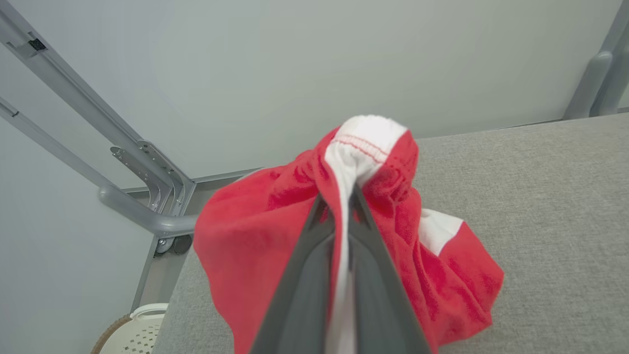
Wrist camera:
1. The spot at pixel (512, 318) and the spot at pixel (94, 142): how much farther off is the second one, in inches? Reply in plain English.
The front-to-back separation from the spot at pixel (512, 318) back to the spot at pixel (94, 142) is 15.4 in.
2. Ranking the spot at pixel (600, 210) and the spot at pixel (211, 68) by distance from the camera, which comes out farther? Reply in plain English.
Of the spot at pixel (600, 210) and the spot at pixel (211, 68), the more distant from the viewpoint is the spot at pixel (211, 68).
3. depth of the spot at pixel (540, 259)
I need it in inches. Reply in plain English.
The spot at pixel (540, 259) lies at roughly 6.2 in from the camera.
4. How far does the spot at pixel (428, 49) lie from the point of view of this shot, in inches? Reply in plain English.
From where the picture was taken, the spot at pixel (428, 49) is about 16.7 in away.
5. Next, the distance between the spot at pixel (600, 210) and the spot at pixel (86, 171). I need it in inches. Reply in plain English.
A string stretched from the spot at pixel (600, 210) to the spot at pixel (86, 171) would measure 27.2 in.
6. Let me know the depth of the spot at pixel (86, 171). I need it in inches. Reply in plain English.
The spot at pixel (86, 171) lies at roughly 20.0 in from the camera.
7. What's the straight distance from the spot at pixel (211, 68) over to the spot at pixel (540, 259), in inches? Reply in plain English.
The direct distance between the spot at pixel (211, 68) and the spot at pixel (540, 259) works out to 18.8 in.
